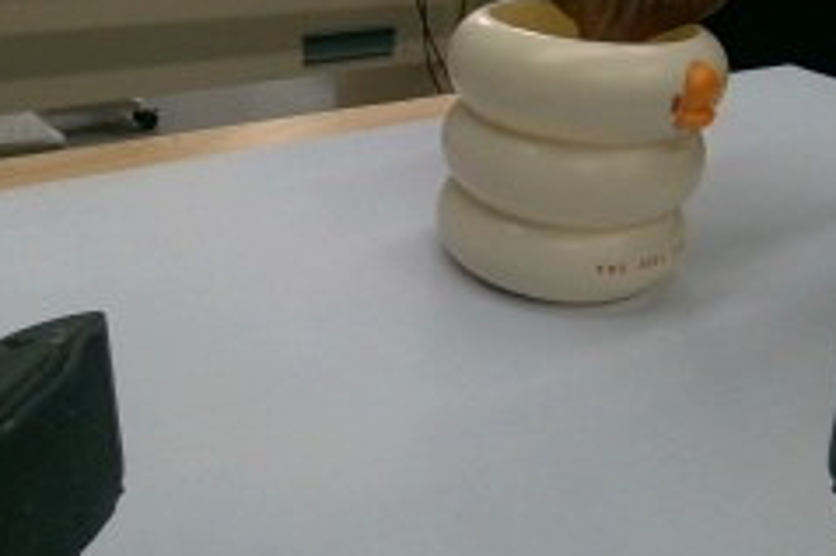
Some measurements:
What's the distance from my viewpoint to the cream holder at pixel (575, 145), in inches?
10.3 inches or so.

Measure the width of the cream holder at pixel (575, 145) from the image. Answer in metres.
Probably around 0.097 metres.

